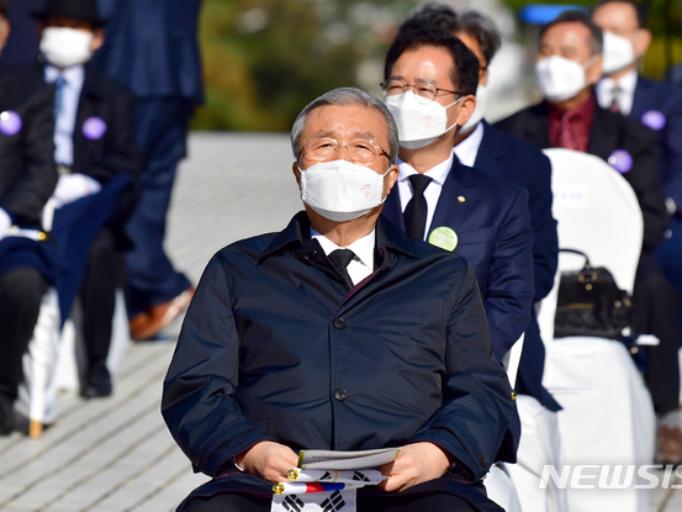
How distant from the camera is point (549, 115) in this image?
11.7 meters

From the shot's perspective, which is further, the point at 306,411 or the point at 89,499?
the point at 89,499

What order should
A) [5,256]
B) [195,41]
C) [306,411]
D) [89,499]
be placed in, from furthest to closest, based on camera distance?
1. [195,41]
2. [5,256]
3. [89,499]
4. [306,411]

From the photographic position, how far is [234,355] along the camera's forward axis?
6706 millimetres

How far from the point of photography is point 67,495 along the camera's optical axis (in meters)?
10.1

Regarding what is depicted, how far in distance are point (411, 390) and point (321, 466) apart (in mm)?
699

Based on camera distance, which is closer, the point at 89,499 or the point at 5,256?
the point at 89,499

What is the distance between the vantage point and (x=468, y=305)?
680cm

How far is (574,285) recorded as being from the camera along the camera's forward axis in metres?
9.79

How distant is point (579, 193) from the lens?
1008 cm

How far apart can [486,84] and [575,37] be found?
7.98ft

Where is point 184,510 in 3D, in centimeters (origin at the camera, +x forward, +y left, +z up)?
(622, 37, -61)

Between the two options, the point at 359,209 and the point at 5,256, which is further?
the point at 5,256

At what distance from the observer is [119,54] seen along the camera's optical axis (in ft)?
55.8

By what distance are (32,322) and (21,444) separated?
0.64 m

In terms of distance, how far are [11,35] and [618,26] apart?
4.37 meters

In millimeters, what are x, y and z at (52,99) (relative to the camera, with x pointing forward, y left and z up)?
(12463, 1385, 752)

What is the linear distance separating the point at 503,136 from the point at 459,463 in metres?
2.89

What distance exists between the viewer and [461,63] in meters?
8.38

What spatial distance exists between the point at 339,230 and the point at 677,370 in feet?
17.8

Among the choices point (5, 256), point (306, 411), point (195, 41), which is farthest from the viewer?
point (195, 41)

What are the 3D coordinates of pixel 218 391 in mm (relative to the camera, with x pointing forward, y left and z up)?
(6553, 308, -342)

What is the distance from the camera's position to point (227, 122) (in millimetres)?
47929
